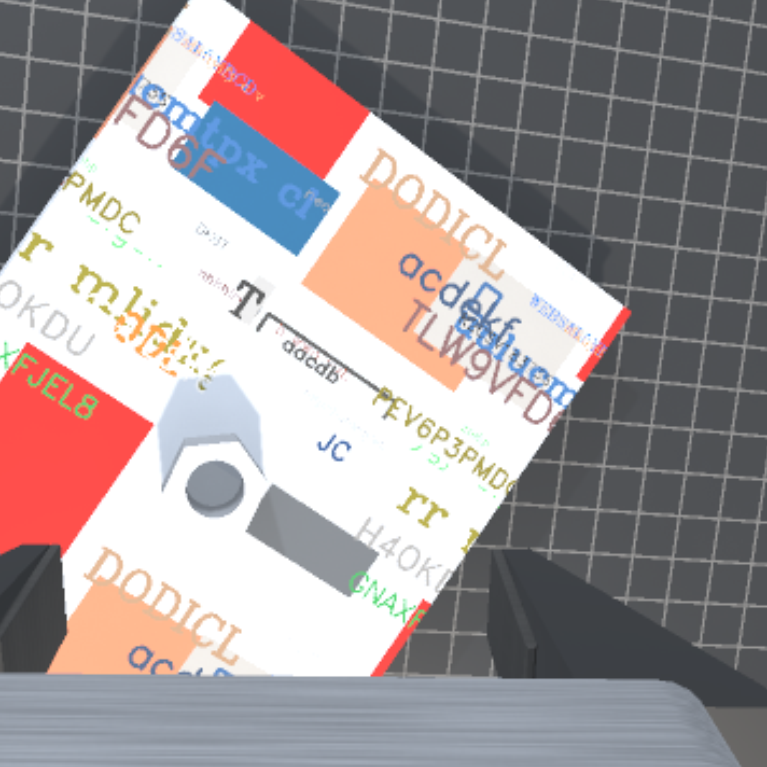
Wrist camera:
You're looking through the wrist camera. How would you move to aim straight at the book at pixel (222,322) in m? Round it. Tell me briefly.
0.02 m left and 0.02 m up, roughly.

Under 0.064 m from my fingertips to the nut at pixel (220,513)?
no

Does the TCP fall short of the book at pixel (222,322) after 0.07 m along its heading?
yes

